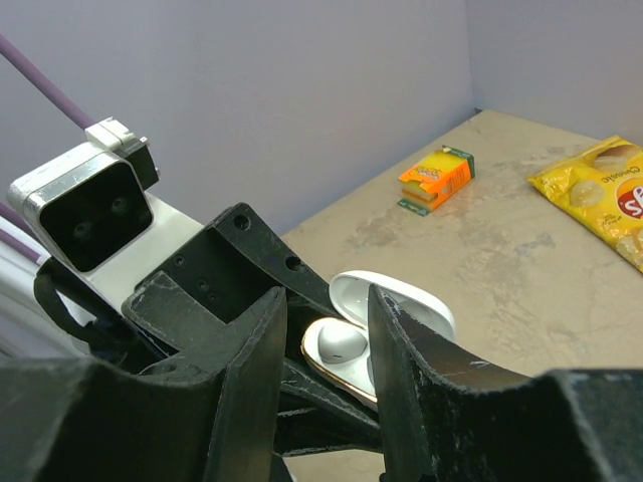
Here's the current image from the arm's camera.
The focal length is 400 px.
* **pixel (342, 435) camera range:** 15.5 cm
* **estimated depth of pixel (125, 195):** 17.1 cm
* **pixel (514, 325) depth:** 48.1 cm
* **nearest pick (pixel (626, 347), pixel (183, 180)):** pixel (626, 347)
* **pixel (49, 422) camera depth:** 3.1 cm
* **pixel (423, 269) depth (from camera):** 59.4 cm
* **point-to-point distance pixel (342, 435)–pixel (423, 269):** 46.2 cm
